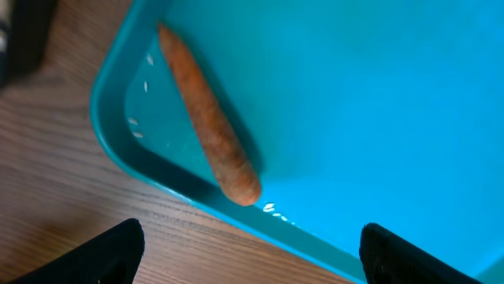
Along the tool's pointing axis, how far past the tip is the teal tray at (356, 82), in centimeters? About 10.4 centimeters
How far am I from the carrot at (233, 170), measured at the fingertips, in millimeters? About 70 millimeters
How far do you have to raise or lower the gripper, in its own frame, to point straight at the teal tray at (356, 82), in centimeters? 3.2 centimeters up
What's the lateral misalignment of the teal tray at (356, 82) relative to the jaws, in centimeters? 7.1 centimeters right
